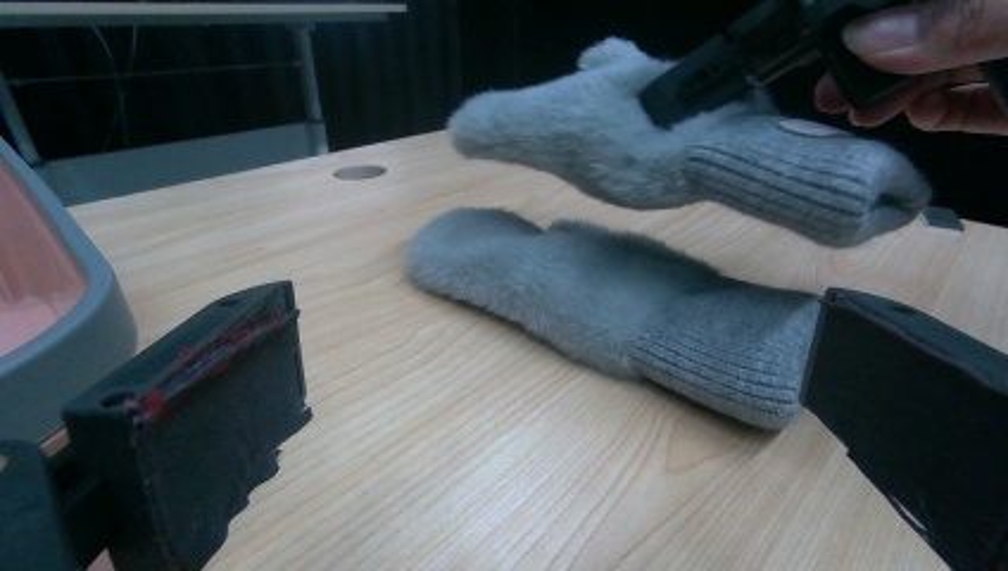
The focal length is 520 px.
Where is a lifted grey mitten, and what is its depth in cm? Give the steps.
Position in the image: (700, 148)
Opposite edges: (519, 89), (913, 217)
Span in pixels = √((913 − 519)² + (217 − 89)²) = 414 px
True span ≈ 17.4 cm
Distance from the camera = focal length × true span ÷ span in pixels = 520 × 17.4 ÷ 414 = 21.9 cm
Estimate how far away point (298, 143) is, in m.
1.684
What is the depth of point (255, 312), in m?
0.077
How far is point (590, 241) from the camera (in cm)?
25.4
